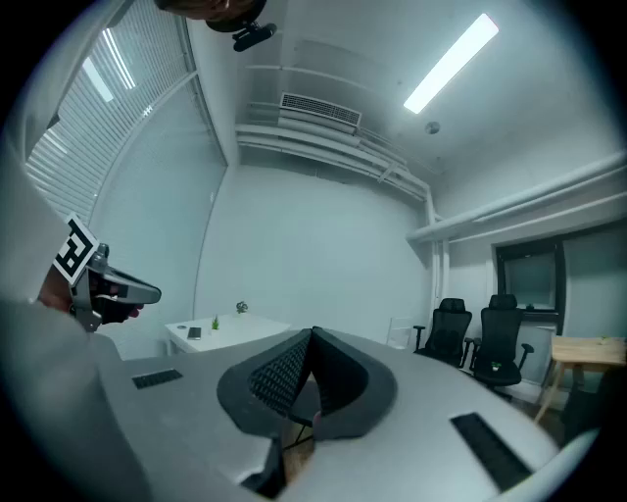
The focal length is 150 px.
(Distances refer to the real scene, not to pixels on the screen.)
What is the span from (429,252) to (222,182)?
3308 millimetres

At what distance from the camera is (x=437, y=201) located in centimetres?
198.1

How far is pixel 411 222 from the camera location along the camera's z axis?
92.32 inches

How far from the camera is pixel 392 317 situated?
198.6 centimetres

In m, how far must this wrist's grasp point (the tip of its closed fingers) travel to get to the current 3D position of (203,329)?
1.102

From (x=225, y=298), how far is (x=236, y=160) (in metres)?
1.758

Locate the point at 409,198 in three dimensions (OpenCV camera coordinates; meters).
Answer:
(1.778, -1.084, 2.423)

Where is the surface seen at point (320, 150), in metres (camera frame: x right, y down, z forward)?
(0.071, -1.327, 1.632)

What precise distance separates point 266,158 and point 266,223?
1.042 m

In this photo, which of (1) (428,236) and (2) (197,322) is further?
(1) (428,236)

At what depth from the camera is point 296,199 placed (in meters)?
1.899

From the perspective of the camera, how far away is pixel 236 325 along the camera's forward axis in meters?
1.032

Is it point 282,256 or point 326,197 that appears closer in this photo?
point 282,256

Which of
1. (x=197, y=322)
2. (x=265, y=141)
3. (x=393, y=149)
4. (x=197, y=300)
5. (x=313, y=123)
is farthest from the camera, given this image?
(x=393, y=149)

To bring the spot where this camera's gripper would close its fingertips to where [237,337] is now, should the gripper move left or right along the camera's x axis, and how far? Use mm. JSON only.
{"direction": "left", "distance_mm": 490}

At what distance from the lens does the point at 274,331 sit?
1.041 meters

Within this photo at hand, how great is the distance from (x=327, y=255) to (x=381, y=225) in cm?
102.9

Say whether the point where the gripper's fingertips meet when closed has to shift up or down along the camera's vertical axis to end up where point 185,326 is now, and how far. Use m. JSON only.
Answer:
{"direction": "down", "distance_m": 0.430}

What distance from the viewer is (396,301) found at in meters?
2.036

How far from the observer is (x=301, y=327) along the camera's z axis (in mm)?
1684

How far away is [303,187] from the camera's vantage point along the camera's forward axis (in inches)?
76.60

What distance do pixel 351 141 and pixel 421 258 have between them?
7.155 ft

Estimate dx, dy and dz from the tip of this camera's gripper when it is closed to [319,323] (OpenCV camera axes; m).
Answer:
(0.064, 0.786, 1.634)

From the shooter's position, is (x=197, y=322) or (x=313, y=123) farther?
(x=313, y=123)

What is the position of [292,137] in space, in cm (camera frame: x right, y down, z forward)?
(-26.8, -138.8, 145.7)

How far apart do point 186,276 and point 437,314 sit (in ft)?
9.653

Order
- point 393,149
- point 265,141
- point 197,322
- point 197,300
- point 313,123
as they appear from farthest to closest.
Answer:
point 393,149 > point 265,141 > point 313,123 > point 197,300 > point 197,322
